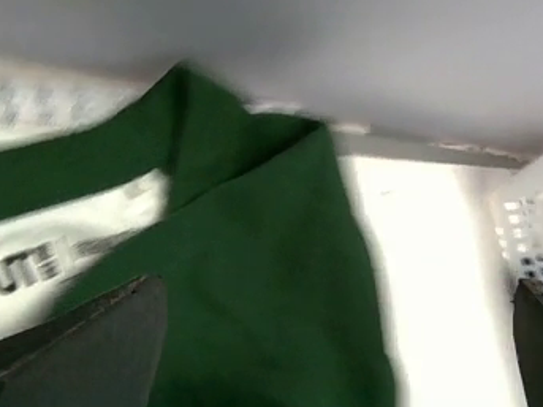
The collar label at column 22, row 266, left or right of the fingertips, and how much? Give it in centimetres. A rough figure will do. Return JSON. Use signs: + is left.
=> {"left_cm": 10}
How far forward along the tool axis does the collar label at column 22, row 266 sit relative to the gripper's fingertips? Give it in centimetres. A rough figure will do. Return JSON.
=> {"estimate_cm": 3}
